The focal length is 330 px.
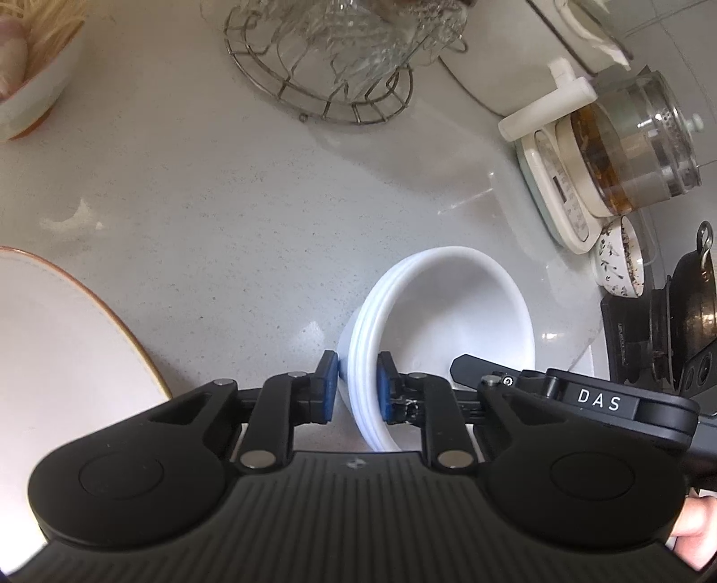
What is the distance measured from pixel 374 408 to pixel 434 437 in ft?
0.206

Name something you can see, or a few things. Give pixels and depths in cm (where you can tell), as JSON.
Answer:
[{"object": "dark stove", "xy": [629, 336], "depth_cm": 45.2}, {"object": "large white plate", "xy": [58, 345]}, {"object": "small patterned cup", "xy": [621, 260], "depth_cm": 34.4}]

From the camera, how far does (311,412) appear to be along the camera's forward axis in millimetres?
100

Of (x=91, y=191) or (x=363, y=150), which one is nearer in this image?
(x=91, y=191)

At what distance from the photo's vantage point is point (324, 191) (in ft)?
0.687

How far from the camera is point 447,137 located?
0.281 meters

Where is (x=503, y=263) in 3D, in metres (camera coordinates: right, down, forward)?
(0.133, -0.017, 0.289)

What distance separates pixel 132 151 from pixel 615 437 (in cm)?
24.1

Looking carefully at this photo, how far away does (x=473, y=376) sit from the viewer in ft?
0.599

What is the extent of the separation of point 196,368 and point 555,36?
15.00 inches

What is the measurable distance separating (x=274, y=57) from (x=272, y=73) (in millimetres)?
13

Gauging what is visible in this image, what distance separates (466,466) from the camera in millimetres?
57

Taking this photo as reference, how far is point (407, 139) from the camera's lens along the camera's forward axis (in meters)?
0.255

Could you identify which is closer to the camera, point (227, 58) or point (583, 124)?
point (227, 58)

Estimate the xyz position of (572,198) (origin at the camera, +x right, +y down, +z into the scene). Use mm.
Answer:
(255, -99, 332)

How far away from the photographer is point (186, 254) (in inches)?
6.38

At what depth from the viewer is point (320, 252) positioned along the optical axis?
0.661ft
